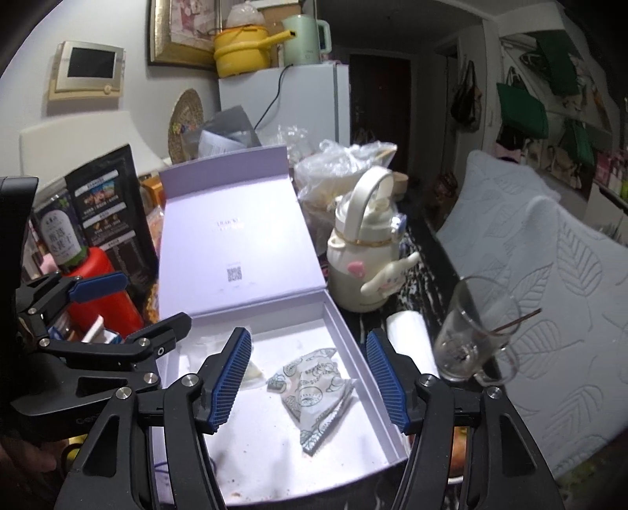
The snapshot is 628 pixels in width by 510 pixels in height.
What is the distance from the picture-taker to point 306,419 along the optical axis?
191 mm

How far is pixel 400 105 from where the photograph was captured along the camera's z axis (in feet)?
9.037

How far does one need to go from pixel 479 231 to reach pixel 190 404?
2.574 ft

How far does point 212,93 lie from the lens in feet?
2.631

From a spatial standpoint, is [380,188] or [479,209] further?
[479,209]

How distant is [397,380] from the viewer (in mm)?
76

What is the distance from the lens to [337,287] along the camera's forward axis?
317 millimetres

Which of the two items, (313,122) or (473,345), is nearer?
(473,345)

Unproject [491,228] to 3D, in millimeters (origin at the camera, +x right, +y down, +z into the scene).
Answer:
(527, -112, 546)

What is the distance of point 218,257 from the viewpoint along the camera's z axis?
0.311 m

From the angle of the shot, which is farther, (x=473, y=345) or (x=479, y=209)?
(x=479, y=209)

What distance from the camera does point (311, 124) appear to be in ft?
2.620

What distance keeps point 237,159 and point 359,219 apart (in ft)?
0.776

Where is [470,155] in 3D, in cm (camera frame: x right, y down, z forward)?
(57.5, -40.3, 65.4)

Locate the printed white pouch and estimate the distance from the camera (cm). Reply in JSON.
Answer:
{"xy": [314, 392], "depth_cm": 20.6}

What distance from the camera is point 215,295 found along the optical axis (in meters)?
0.287

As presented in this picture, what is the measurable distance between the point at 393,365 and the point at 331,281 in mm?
243

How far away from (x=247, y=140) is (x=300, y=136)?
7.80 inches
